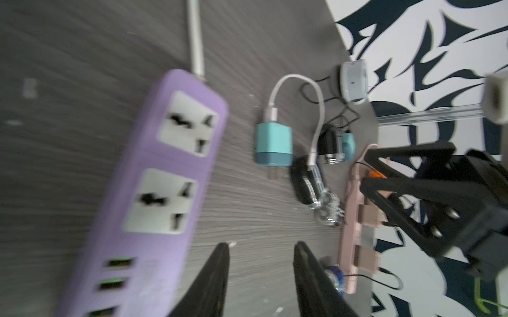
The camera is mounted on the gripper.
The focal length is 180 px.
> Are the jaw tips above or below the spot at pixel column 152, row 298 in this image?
Above.
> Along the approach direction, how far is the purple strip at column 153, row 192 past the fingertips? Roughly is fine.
Roughly 2 cm.
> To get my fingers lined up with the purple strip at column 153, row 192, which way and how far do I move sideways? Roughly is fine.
Left by 6 cm.
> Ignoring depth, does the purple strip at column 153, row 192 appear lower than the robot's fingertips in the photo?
No.
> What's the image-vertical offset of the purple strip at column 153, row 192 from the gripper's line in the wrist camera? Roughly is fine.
Up by 2 cm.
